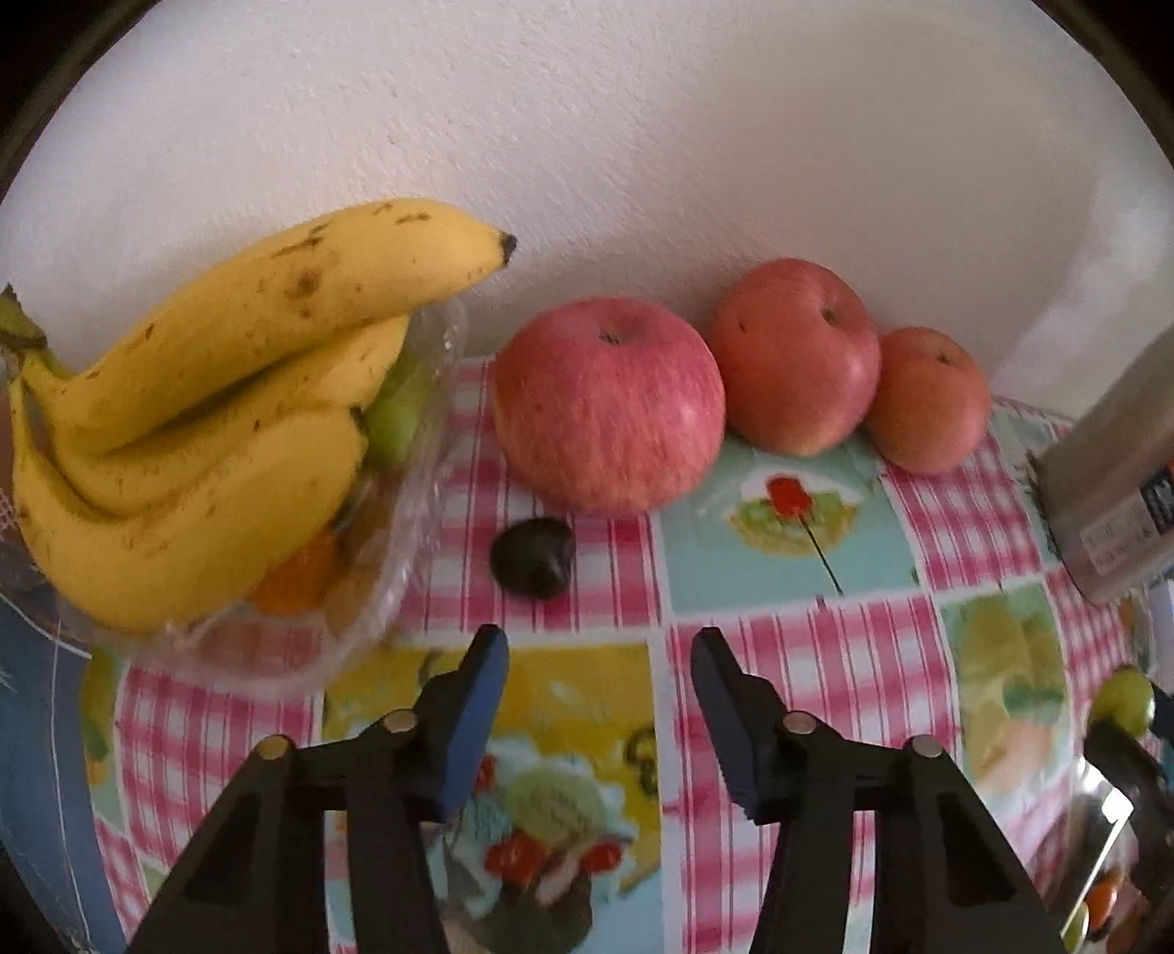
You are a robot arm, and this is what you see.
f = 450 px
Estimate the dark plum's real width, not how big it looks in the image.
(A) 2.6 in
(B) 1.2 in
=> B
